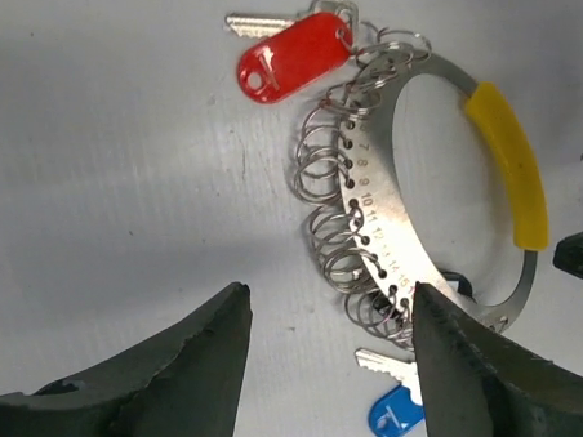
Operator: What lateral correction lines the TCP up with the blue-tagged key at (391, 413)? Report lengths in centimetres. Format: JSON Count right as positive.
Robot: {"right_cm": 2.7}
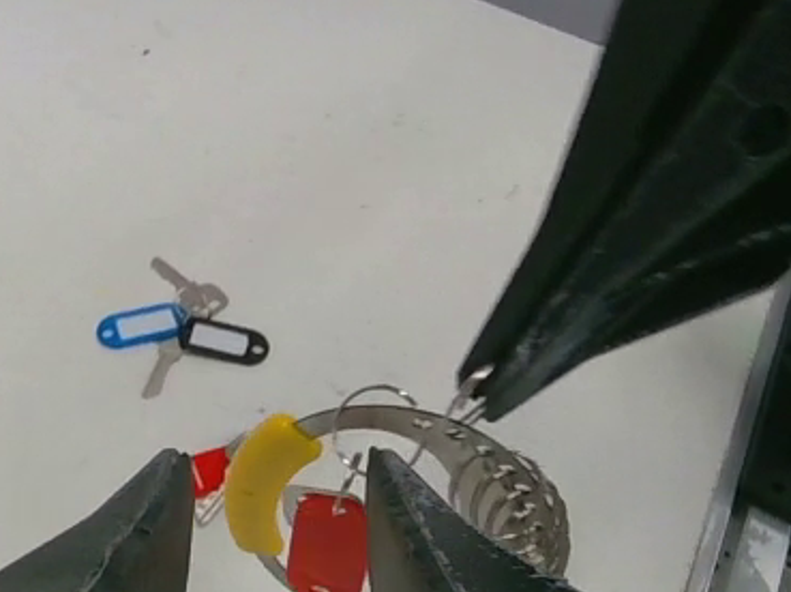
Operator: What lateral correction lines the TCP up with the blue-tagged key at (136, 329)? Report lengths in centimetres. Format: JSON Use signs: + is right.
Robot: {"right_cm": -8.0}
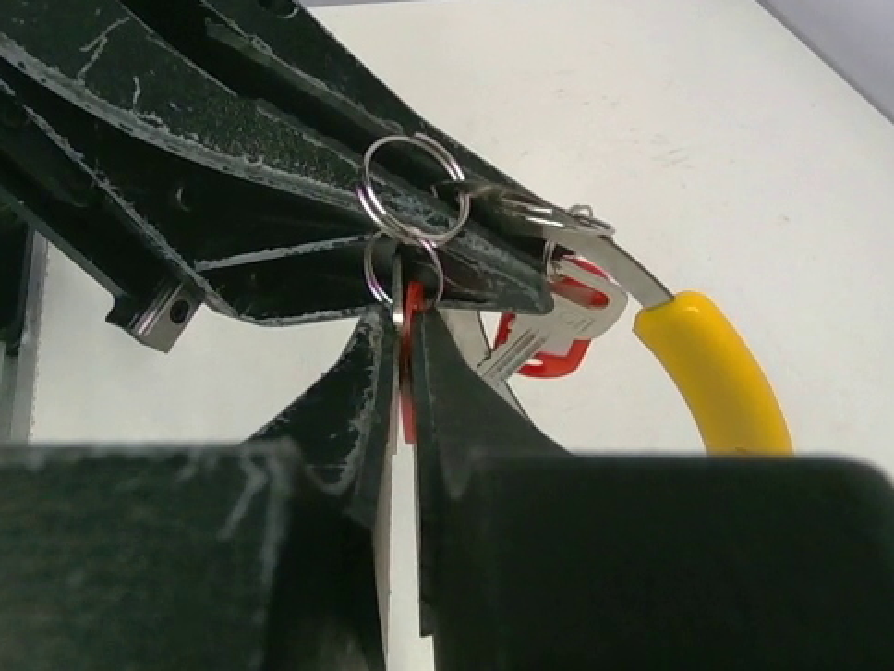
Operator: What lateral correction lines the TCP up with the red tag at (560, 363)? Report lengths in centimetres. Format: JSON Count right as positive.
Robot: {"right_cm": 3.5}
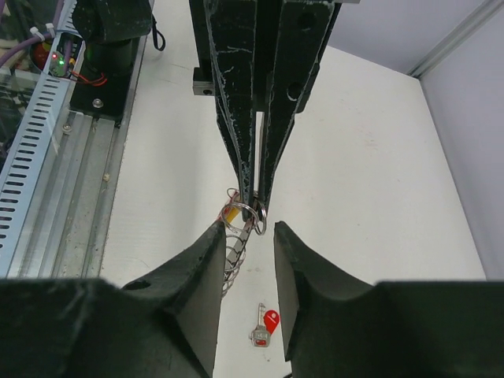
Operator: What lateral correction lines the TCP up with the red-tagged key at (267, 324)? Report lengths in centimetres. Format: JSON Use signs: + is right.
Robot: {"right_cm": 2.0}
